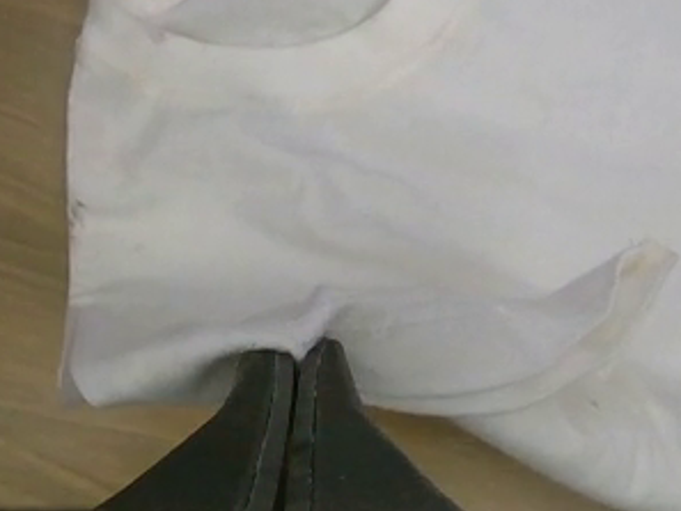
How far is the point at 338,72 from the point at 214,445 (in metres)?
0.25

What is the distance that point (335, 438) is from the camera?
99mm

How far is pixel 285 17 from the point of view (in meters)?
0.34

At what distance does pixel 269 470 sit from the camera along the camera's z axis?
0.09m

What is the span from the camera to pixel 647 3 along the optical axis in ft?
1.13

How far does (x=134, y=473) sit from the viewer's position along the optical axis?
1.120ft

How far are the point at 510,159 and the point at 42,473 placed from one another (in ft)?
0.70

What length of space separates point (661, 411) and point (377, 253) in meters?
0.12

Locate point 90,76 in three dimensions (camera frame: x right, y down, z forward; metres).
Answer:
(-0.091, -0.065, 0.326)

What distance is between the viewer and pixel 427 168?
13.27 inches

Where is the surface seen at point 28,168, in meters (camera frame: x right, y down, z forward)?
(-0.119, -0.033, 0.341)

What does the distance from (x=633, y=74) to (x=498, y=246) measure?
0.09 meters

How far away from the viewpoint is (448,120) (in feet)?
1.11

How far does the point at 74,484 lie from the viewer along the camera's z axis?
34.1cm

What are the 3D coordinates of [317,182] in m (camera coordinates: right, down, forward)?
(-0.008, -0.027, 0.329)

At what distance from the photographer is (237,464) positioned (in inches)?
3.64
